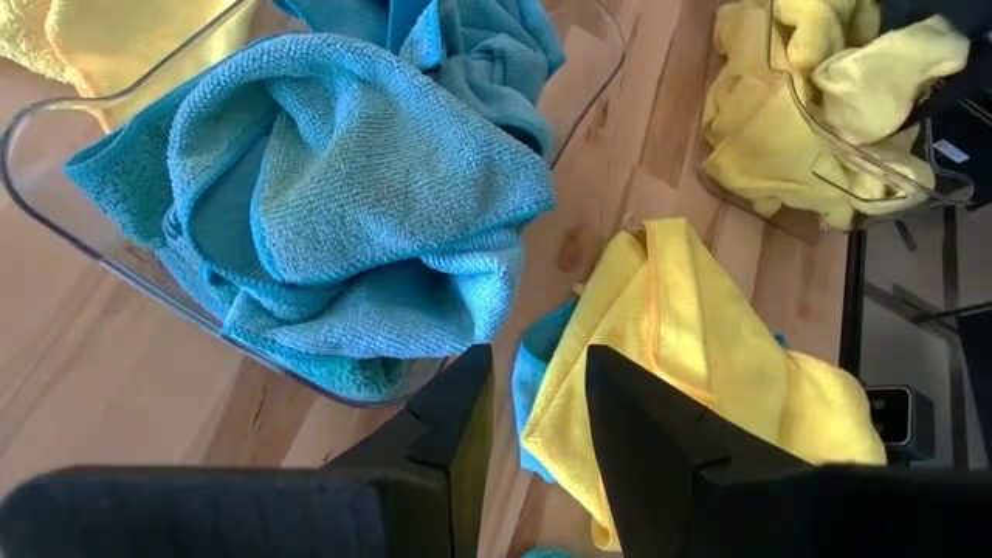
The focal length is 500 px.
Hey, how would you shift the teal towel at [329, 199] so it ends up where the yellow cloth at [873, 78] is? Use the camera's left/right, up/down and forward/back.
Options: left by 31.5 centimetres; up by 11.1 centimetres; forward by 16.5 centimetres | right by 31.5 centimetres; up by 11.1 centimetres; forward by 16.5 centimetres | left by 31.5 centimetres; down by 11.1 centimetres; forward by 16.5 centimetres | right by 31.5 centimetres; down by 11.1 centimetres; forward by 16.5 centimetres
right by 31.5 centimetres; up by 11.1 centimetres; forward by 16.5 centimetres
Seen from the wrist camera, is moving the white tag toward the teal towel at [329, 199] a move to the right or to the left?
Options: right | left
left
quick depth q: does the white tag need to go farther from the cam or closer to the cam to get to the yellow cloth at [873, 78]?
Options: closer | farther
closer
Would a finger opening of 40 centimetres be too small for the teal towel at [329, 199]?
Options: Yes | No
No
